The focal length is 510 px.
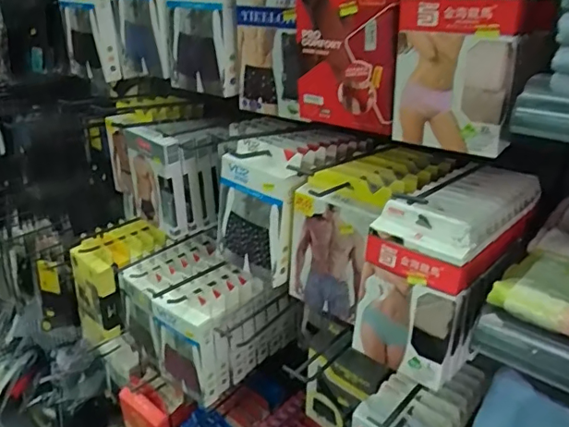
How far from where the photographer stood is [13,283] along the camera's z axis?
165.0cm

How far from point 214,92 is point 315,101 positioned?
0.230 meters

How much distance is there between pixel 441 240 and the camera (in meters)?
0.600

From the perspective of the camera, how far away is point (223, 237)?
2.833 ft

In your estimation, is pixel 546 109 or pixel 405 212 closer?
pixel 546 109

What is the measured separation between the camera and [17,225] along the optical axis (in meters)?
1.603

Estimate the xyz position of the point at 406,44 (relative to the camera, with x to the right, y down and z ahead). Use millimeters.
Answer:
(130, -181, 544)

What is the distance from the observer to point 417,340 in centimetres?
63.4

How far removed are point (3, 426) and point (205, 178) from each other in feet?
4.894

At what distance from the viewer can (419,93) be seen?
1.825 feet

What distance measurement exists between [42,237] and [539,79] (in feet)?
4.621

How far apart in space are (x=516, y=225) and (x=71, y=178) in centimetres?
128.2

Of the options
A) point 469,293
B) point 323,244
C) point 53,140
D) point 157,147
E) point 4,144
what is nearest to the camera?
point 469,293

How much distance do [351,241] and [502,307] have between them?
0.728 feet

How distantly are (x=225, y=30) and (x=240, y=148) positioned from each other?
0.602 feet

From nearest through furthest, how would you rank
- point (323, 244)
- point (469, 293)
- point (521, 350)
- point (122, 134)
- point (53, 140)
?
1. point (521, 350)
2. point (469, 293)
3. point (323, 244)
4. point (122, 134)
5. point (53, 140)

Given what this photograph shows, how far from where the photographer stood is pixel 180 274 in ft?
3.518

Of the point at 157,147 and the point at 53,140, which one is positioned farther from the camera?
the point at 53,140

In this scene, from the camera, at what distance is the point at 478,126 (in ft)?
1.762

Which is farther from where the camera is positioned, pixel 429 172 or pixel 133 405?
pixel 133 405

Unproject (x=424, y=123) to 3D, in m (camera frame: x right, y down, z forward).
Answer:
(0.153, -0.100, 0.570)

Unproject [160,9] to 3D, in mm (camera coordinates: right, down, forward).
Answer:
(-209, -343, 821)

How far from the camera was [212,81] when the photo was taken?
2.660 feet
